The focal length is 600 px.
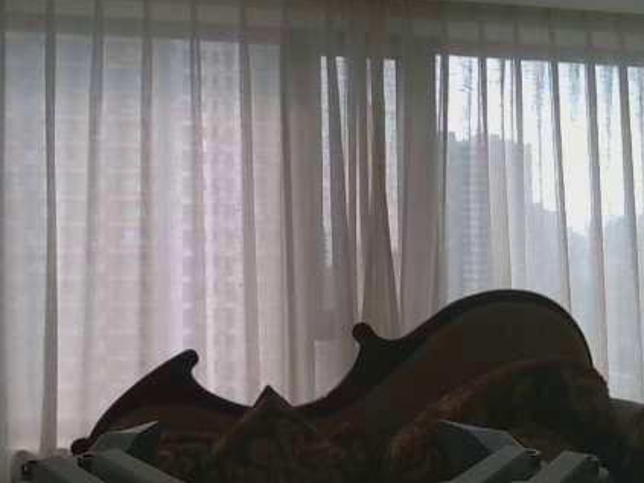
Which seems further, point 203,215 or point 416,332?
point 203,215

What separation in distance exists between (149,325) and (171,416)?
2.345 ft

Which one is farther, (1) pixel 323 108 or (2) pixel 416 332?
(1) pixel 323 108

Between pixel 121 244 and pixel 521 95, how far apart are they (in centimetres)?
187.3

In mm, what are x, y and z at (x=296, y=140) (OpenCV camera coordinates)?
(-112, -414, 2529)

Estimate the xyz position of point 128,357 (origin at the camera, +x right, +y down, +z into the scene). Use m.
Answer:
(-0.758, 0.452, 2.261)

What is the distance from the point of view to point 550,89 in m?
2.850

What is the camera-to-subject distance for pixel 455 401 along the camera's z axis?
170.2 centimetres

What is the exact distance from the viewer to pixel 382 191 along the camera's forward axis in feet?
8.490

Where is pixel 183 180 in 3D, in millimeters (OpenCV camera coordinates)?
(-559, -245, 2398)

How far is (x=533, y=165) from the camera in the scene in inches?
109.77

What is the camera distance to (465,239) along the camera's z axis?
2.676 meters

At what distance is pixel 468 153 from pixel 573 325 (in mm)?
978

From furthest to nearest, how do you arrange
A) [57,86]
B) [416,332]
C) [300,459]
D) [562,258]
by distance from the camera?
1. [562,258]
2. [57,86]
3. [416,332]
4. [300,459]

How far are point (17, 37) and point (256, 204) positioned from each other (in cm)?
114.1

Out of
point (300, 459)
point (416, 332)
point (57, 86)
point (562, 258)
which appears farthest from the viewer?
point (562, 258)

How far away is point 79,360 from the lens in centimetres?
221.5

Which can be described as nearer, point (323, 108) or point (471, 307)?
point (471, 307)

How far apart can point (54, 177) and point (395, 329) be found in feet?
4.913

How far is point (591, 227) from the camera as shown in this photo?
2.799 meters

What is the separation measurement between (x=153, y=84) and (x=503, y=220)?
1.600 meters

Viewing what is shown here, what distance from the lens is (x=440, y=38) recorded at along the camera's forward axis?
9.074 ft

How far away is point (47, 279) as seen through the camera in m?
2.222
